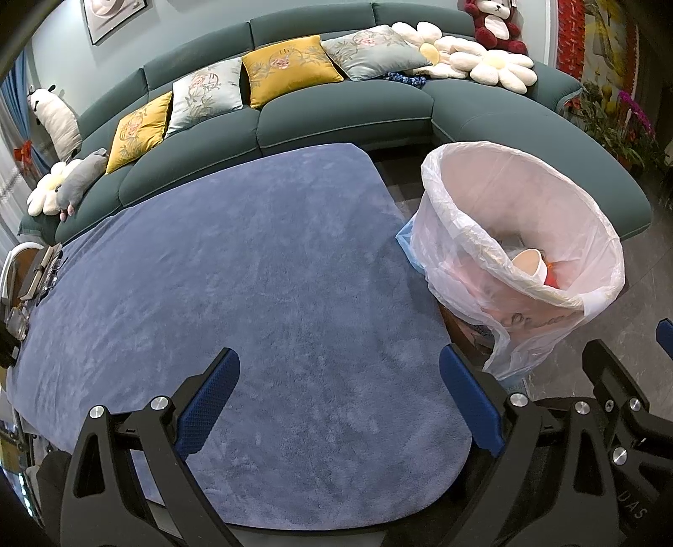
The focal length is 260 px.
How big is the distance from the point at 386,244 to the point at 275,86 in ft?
3.493

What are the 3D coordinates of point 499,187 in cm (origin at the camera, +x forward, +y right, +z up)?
(30.6, 23.3, 12.1)

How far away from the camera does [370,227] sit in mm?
320

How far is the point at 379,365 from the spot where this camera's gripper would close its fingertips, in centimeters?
10.4

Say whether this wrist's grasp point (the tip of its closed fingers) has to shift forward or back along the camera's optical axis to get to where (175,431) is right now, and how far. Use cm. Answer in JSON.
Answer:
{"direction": "back", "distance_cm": 7.7}

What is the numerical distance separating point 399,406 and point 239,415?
0.472 feet

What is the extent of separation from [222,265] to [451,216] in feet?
0.907

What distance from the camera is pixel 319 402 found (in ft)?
0.663

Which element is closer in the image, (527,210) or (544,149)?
(527,210)

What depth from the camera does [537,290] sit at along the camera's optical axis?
137 mm

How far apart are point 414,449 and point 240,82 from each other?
1.471 metres

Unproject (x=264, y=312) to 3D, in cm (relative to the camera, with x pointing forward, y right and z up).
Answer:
(26.6, -7.8, -4.3)

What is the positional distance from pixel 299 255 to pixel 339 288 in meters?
0.071

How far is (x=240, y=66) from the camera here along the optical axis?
0.950m

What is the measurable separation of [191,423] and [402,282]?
0.236 m

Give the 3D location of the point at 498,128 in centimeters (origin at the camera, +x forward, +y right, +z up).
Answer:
(57.6, 48.3, 43.0)

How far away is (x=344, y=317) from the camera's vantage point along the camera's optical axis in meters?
0.250

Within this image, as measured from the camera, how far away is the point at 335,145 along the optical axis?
47.3cm

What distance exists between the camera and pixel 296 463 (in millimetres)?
169

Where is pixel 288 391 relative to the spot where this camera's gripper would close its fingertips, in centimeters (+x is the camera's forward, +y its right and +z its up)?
(8.1, -4.4, -7.2)

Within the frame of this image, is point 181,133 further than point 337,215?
Yes

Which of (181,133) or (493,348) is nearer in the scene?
(493,348)

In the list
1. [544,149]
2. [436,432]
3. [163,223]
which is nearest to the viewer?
[436,432]

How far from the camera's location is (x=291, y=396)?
0.208m

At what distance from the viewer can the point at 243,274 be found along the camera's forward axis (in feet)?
0.995

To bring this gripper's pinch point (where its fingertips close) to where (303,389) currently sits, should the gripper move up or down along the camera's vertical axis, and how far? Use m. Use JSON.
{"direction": "down", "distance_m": 0.068}

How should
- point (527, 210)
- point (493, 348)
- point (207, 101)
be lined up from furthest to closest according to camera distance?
point (207, 101), point (527, 210), point (493, 348)
